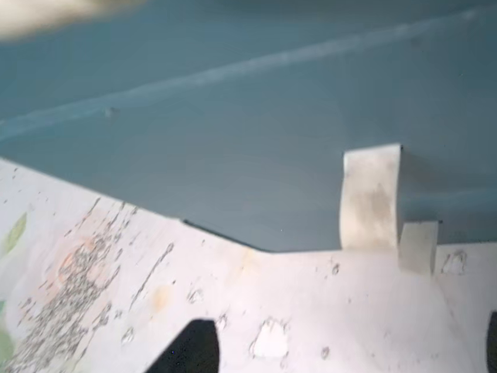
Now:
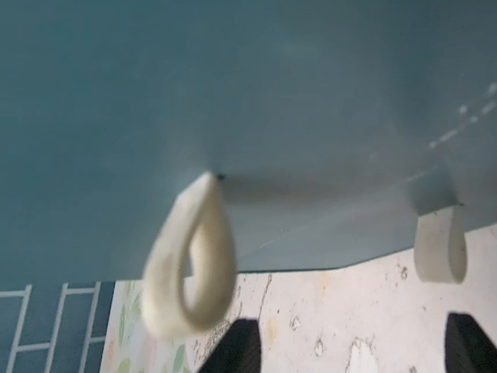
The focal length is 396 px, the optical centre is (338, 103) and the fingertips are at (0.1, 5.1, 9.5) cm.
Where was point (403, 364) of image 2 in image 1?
[317, 345]
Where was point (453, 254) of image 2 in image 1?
[431, 256]
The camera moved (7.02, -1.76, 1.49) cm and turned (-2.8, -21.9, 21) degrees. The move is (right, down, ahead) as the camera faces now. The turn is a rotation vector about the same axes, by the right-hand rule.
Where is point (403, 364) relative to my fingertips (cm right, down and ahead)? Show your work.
In image 1: (317, 345)
Lens distortion: small
Corrected for the turn = (317, 345) rotated by (2.8, 21.9, -21) degrees = (562, 304)
Shift in x = 562 - 403 = 159 px
Pixels from centre = 562 - 338 = 224 px
Depth = (focal length * move right - pixels from centre * move ahead) / shift = (396 * 7.02 - 224 * 1.49) / 159 = (2779.92 - 333.76) / 159 = 2446.16 / 159 = 15.4 cm
Right of the camera ~ 2.5 cm
Down from the camera ~ 9.5 cm
From the fingertips = (right, down, depth) - fingertips = (2.5, 9.5, 15.4) - (0.1, 5.1, 9.5) = (2.4, 4.4, 5.9) cm
If I closed now, would that point be between the fingertips? no
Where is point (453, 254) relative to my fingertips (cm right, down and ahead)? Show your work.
In image 1: (431, 256)
Lens distortion: small
Corrected for the turn = (431, 256) rotated by (2.8, 21.9, -21) degrees = (670, 182)
Shift in x = 670 - 453 = 217 px
Pixels from centre = 670 - 338 = 332 px
Depth = (focal length * move right - pixels from centre * move ahead) / shift = (396 * 7.02 - 332 * 1.49) / 217 = (2779.92 - 494.68) / 217 = 2285.24 / 217 = 10.5 cm
Right of the camera ~ 3.0 cm
Down from the camera ~ 3.7 cm
From the fingertips = (right, down, depth) - fingertips = (3.0, 3.7, 10.5) - (0.1, 5.1, 9.5) = (2.9, -1.4, 1.0) cm
If I closed now, would that point be between the fingertips? no
